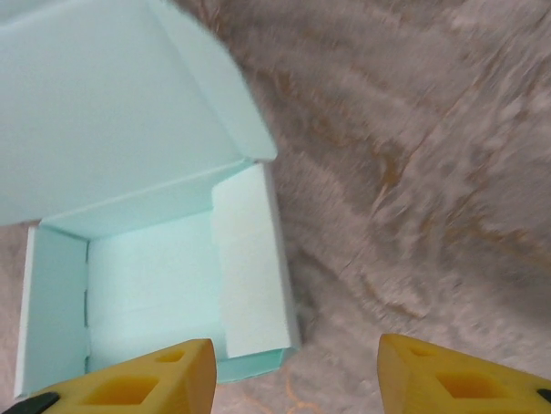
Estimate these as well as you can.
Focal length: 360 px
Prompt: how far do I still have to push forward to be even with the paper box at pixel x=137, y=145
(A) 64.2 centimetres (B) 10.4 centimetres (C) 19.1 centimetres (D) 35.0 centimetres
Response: B

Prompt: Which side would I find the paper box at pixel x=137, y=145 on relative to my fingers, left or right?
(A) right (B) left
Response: B

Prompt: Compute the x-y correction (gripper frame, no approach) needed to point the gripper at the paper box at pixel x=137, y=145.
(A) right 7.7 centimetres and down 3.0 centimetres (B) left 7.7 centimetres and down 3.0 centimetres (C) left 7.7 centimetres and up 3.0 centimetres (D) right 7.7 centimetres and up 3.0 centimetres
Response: C

